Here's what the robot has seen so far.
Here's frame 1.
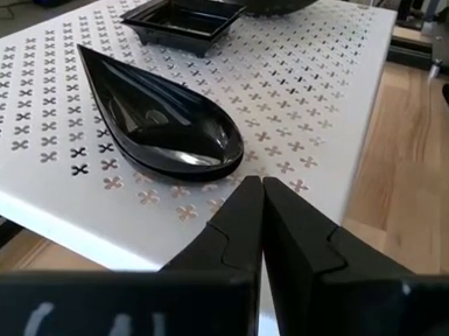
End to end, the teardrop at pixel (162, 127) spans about 6.6 cm.
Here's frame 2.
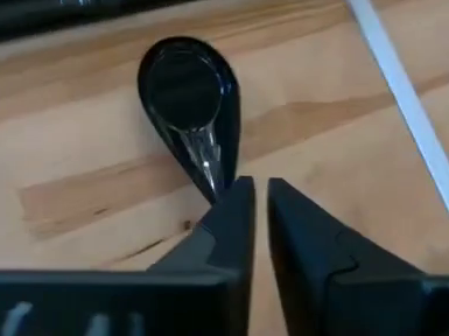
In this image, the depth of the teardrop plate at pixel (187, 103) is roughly 19.8 cm.
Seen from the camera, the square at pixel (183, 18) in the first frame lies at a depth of 26.7 cm.
